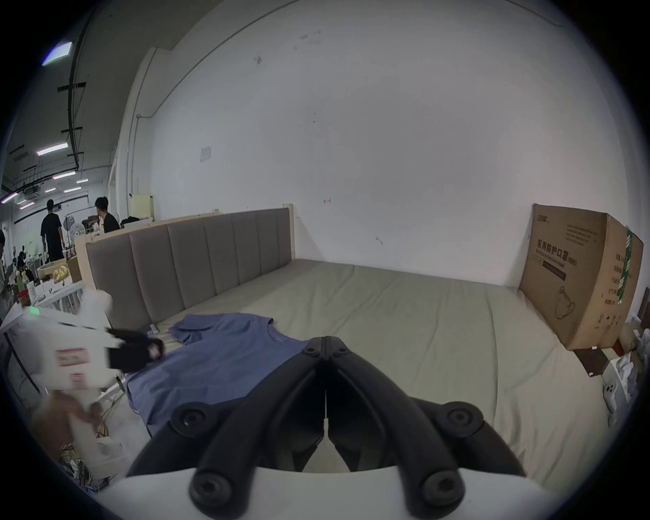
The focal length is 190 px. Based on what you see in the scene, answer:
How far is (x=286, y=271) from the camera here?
1.075 meters

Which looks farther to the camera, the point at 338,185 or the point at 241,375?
the point at 338,185

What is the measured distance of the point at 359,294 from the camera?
79.6cm

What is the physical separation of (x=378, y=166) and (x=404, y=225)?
1.181 feet

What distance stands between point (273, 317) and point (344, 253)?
68.1cm

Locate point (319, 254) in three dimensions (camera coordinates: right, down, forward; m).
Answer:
(-0.034, -0.040, 1.273)

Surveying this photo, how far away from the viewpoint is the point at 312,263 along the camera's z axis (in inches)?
47.76

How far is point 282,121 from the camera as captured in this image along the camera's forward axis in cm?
112.0

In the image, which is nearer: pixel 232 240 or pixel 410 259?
pixel 232 240

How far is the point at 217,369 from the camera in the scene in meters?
0.377

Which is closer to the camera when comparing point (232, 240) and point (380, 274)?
point (232, 240)

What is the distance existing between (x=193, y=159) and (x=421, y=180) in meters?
2.281

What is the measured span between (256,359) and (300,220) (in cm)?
99.0

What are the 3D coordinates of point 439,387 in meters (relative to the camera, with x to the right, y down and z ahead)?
(0.260, 0.287, 0.322)

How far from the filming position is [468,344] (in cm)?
43.5

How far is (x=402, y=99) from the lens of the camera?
775 millimetres

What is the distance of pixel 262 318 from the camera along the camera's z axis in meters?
0.600

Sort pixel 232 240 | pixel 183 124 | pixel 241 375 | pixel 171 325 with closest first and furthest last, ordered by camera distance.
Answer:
pixel 241 375 < pixel 171 325 < pixel 232 240 < pixel 183 124

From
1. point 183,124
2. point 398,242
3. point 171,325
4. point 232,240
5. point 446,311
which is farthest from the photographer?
point 183,124

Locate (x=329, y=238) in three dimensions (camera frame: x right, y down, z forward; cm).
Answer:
(2.8, -13.9, 121.3)

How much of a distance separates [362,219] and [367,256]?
0.226 meters

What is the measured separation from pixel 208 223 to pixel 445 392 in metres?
0.968

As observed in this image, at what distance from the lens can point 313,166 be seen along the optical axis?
3.693ft
